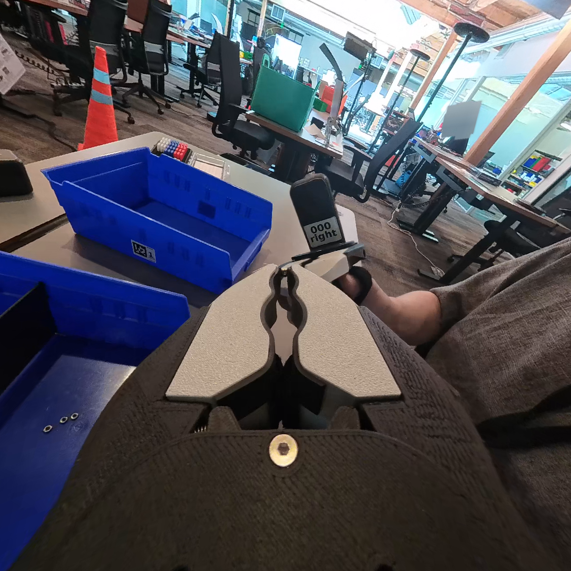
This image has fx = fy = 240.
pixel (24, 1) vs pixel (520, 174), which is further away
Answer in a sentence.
The farther one is pixel (520, 174).

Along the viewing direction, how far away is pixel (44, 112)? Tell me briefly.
Approximately 215cm.

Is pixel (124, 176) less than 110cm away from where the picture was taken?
yes

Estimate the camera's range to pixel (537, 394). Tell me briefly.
Close to 24cm.

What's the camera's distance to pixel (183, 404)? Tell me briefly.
Estimated at 6cm.

